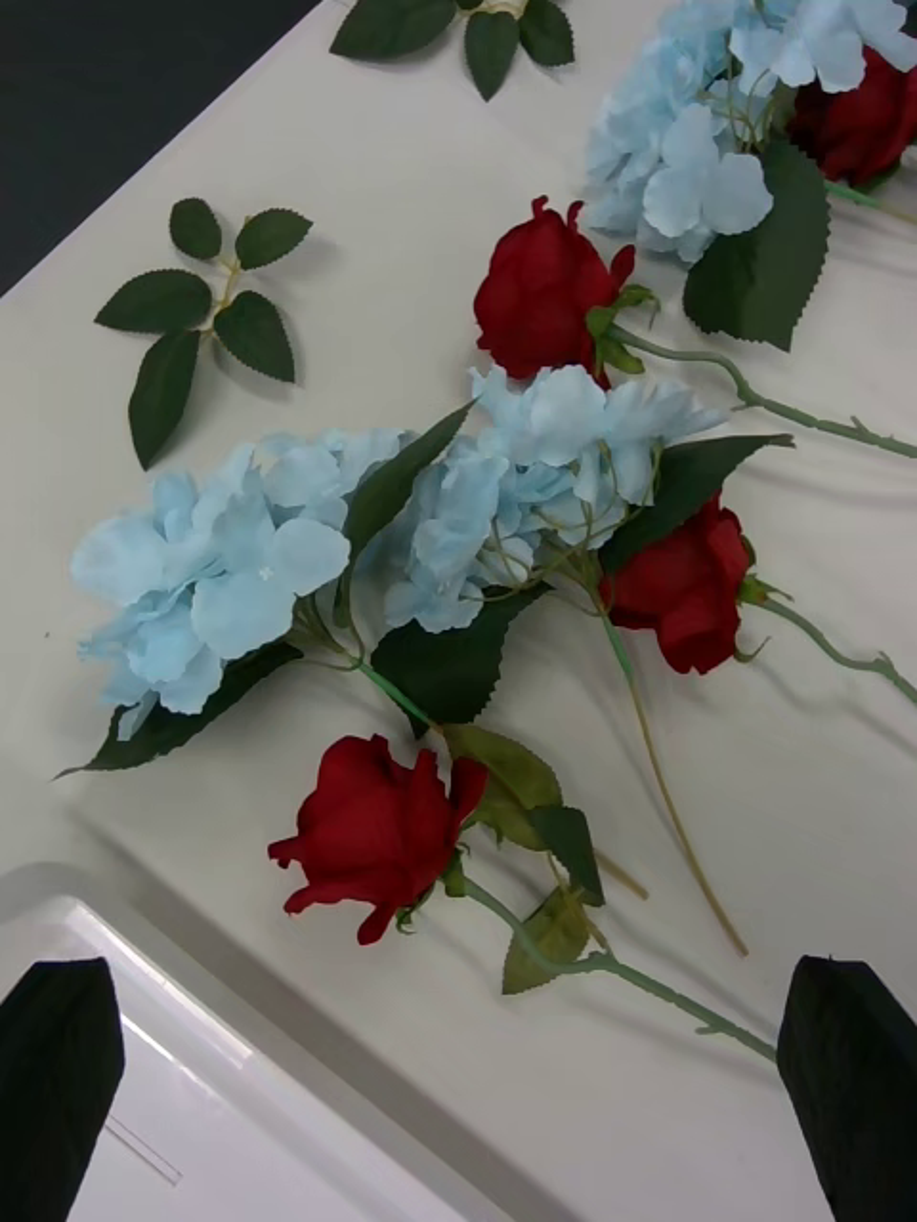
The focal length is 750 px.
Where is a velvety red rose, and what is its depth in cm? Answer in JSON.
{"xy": [373, 839], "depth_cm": 28.7}
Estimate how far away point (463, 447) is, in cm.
30.9
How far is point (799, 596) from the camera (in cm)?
39.3
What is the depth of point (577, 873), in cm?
31.3
